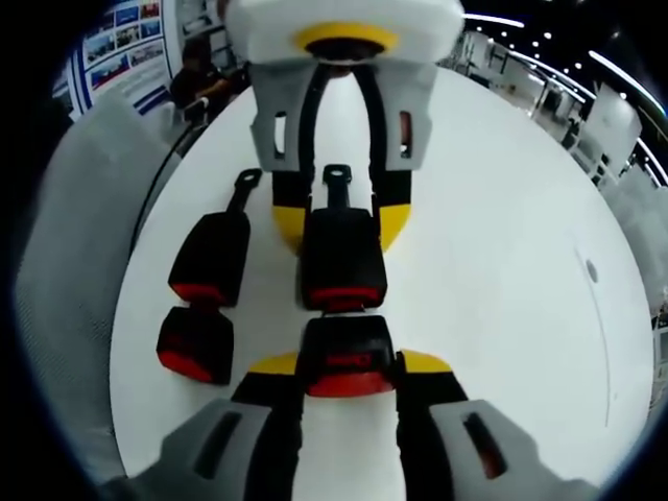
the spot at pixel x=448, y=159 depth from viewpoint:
0.26 meters
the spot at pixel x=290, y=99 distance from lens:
0.09 meters
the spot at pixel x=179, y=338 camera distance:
0.10 meters
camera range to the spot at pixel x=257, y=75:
0.07 meters
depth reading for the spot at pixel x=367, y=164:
0.24 meters
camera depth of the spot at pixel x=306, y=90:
0.08 meters
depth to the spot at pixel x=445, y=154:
0.26 meters
